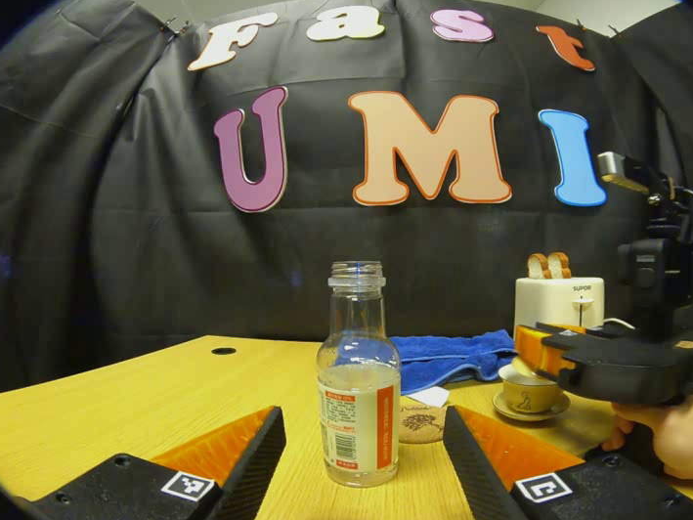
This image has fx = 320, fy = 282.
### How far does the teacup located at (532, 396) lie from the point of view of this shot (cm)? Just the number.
25.5

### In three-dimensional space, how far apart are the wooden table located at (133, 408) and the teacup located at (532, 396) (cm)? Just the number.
50.4

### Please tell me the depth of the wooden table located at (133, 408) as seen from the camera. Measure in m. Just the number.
0.314

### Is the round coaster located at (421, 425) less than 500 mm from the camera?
Yep

